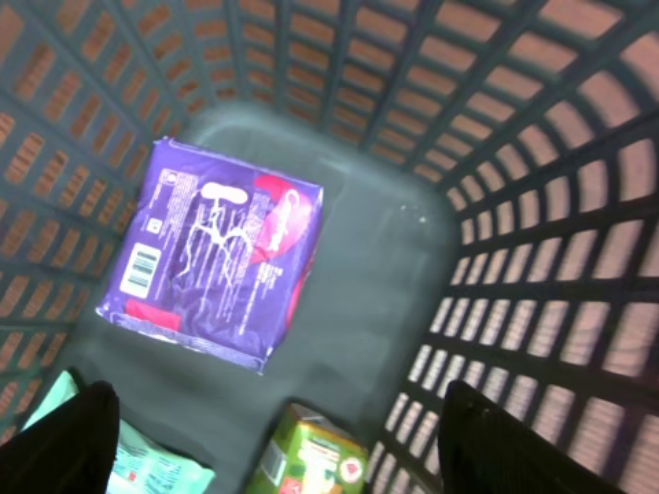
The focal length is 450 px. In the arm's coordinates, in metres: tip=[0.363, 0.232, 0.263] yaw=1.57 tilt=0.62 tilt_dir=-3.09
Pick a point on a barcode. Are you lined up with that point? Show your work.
Barcode: at (142, 265)
Where the gripper would land, going straight down: (279, 348)
Offset right in the picture ≈ -0.088 m
Offset up in the picture ≈ 0.052 m
Picture right, in the arm's axes = (cos(yaw), sin(yaw)) = (cos(1.57), sin(1.57)) = (0.001, 1.000)
Picture up, in the arm's axes = (-sin(yaw), cos(yaw)) = (-1.000, 0.001)
Move = offset right × picture right + offset up × picture up = -0.088 × (0.001, 1.000) + 0.052 × (-1.000, 0.001) = (-0.052, -0.088) m
Target = tip + move = (0.363, 0.232) + (-0.052, -0.088) = (0.311, 0.144) m
Length of the move = √((-0.052)² + (-0.088)²) = 0.102 m
Lined up (within 0.02 m)? 0.102 ≥ 0.02, so no
